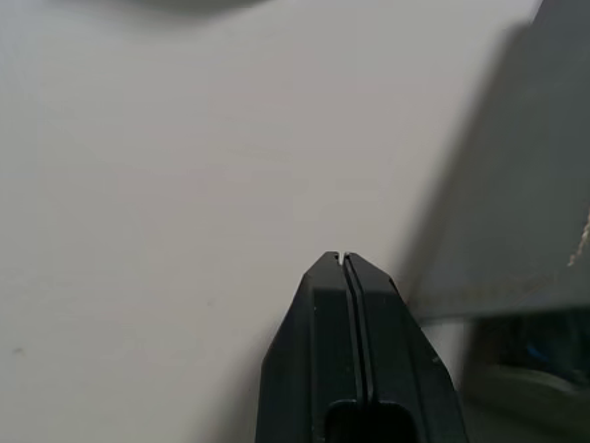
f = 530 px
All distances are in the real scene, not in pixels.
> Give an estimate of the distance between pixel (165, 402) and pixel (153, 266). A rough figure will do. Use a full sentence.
The distance separating pixel (165, 402) and pixel (153, 266) is roughly 4 cm.
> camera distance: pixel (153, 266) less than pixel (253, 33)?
Yes
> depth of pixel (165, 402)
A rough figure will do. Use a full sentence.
The camera depth at pixel (165, 402) is 13 cm.
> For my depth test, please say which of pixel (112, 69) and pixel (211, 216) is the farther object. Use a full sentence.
When pixel (112, 69) and pixel (211, 216) are compared by camera distance, the farther is pixel (112, 69).
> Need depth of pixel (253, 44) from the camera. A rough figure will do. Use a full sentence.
In this image, the depth of pixel (253, 44) is roughly 23 cm.
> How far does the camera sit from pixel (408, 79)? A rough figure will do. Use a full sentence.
From the viewpoint of this photo, pixel (408, 79) is 20 cm away.
